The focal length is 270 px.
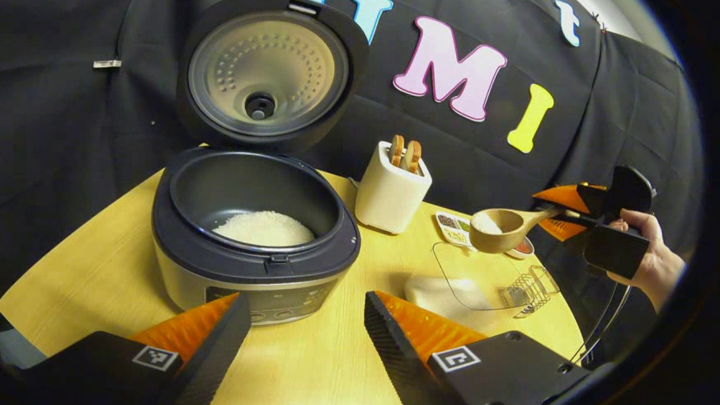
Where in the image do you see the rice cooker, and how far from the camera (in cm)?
(254, 262), 20.3 cm

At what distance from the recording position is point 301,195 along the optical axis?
38.0 cm

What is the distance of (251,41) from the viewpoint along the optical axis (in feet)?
0.75

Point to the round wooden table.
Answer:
(304, 404)

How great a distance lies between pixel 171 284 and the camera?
0.19 meters

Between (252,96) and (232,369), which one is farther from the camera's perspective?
(252,96)

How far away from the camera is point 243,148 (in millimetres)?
341

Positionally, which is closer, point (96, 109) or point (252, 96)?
point (252, 96)

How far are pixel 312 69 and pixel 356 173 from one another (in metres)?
0.57

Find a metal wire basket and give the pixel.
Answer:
(529, 287)

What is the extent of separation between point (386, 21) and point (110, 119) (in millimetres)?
943

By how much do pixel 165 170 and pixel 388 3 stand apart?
0.79 meters

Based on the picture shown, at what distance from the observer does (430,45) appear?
2.193 ft

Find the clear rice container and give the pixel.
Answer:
(472,280)

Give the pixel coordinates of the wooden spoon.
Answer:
(499,229)

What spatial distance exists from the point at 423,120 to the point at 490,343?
0.82 metres

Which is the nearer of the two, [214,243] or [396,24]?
[214,243]

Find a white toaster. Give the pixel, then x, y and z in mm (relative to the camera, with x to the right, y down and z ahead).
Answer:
[392, 194], at (70, -19, 552)

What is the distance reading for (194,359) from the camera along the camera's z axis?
0.07 m

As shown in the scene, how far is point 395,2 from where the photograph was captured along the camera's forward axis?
0.58 metres

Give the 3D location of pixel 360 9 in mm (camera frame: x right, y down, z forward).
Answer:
(39, -636, 585)

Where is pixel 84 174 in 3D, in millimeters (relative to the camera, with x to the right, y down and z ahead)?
(-830, -72, 470)

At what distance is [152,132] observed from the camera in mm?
630
